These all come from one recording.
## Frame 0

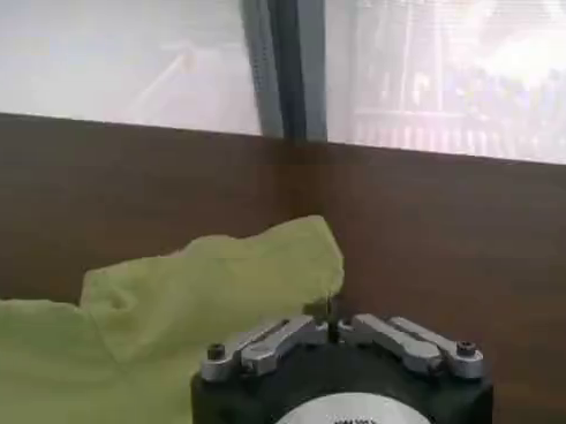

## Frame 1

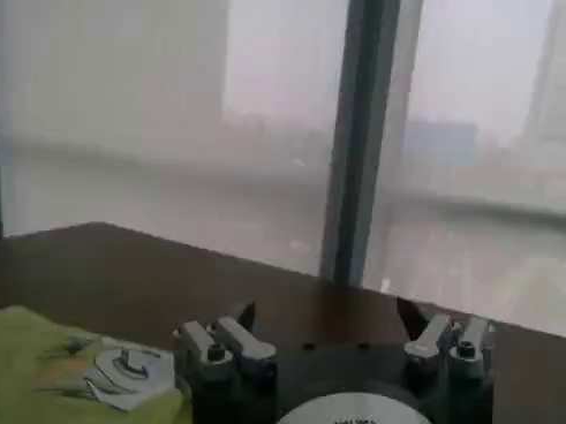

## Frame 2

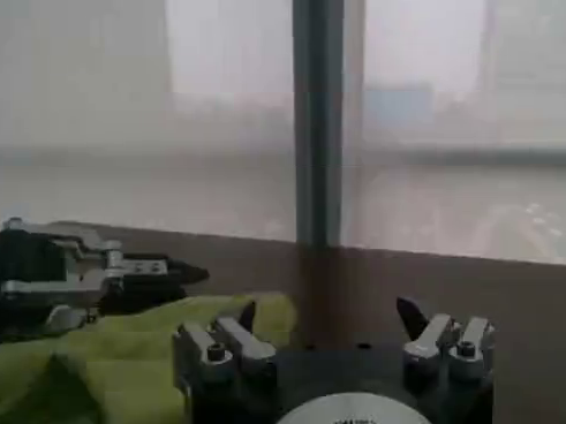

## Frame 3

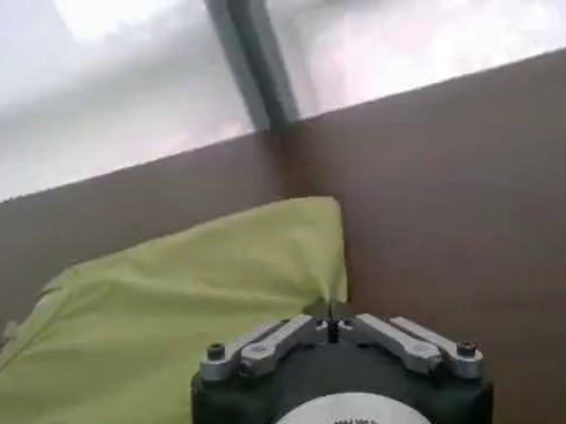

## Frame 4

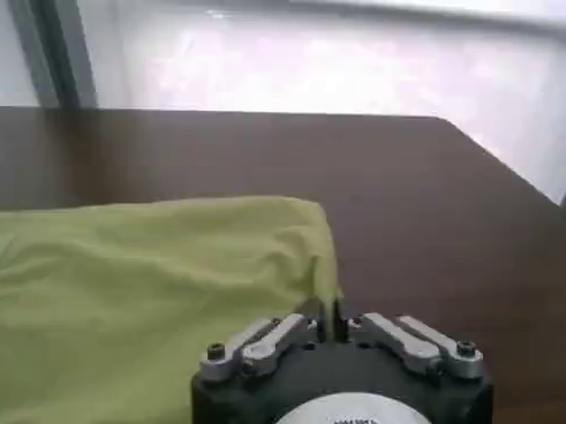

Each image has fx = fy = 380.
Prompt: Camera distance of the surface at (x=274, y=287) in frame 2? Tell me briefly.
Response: That's 0.506 m.

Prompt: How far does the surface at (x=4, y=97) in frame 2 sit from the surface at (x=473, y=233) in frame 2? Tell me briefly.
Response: Around 1.188 m.

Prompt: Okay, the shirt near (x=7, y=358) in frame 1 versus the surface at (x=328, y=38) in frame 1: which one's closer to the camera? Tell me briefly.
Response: It's the shirt near (x=7, y=358) in frame 1.

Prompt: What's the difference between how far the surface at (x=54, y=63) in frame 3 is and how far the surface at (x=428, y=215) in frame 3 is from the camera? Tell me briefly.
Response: By about 0.477 m.

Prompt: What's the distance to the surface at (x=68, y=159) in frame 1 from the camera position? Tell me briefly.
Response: Approximately 1.145 m.

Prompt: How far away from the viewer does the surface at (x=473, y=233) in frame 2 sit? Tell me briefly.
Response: Around 0.770 m.

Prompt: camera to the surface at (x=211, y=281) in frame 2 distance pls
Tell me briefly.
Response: That's 0.530 m.

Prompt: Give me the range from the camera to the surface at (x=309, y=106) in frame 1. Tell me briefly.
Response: 0.833 m.

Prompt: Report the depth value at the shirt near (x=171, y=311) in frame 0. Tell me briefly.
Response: Somewhere near 0.230 m.

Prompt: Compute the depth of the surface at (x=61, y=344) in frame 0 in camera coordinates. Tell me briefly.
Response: About 0.240 m.

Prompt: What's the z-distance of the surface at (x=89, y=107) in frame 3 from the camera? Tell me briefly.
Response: 0.827 m from the camera.

